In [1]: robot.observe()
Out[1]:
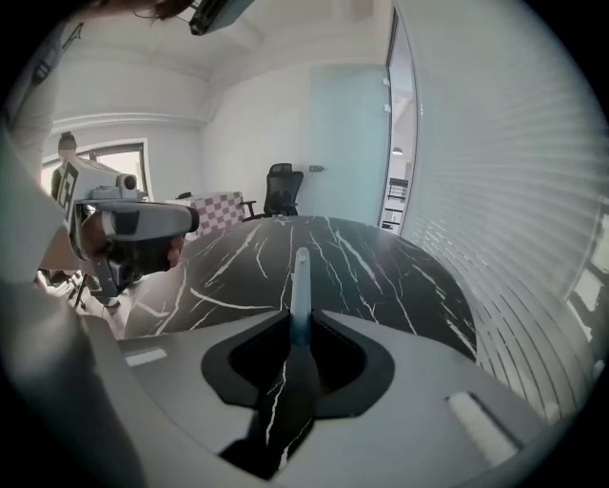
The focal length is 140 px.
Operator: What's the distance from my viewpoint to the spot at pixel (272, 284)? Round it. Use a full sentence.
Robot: From the lens, the spot at pixel (272, 284) is about 28 cm away.
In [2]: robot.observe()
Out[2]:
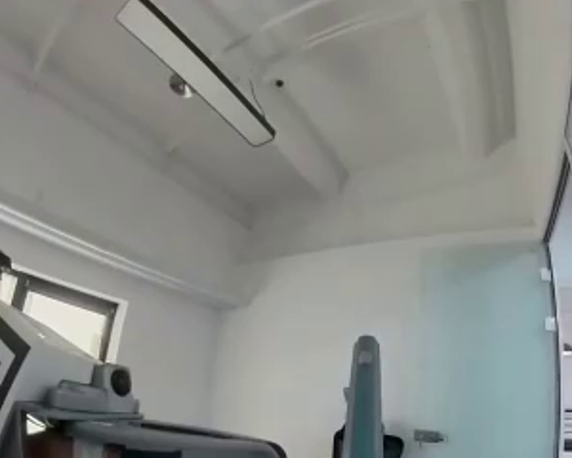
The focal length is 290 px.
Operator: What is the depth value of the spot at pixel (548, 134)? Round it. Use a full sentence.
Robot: The z-distance from the camera to the spot at pixel (548, 134) is 119 cm.
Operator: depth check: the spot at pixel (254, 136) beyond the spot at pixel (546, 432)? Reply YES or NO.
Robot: YES
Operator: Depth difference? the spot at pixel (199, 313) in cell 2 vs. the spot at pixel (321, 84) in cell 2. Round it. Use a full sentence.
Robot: Along the optical axis, the spot at pixel (199, 313) in cell 2 is offset behind the spot at pixel (321, 84) in cell 2 by 74 cm.
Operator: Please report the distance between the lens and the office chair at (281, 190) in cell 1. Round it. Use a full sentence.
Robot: The camera is separated from the office chair at (281, 190) in cell 1 by 183 cm.
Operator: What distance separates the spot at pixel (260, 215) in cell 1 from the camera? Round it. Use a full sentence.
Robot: Looking through the camera, the spot at pixel (260, 215) in cell 1 is about 180 cm away.
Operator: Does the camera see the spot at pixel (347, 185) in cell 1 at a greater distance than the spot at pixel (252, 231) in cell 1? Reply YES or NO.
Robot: YES
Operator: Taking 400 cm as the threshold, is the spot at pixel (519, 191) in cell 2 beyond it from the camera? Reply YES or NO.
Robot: NO
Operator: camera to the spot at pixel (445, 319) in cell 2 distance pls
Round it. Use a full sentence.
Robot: The range from the camera to the spot at pixel (445, 319) in cell 2 is 171 cm.
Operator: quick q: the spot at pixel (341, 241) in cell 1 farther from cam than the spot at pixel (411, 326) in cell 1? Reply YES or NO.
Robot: YES
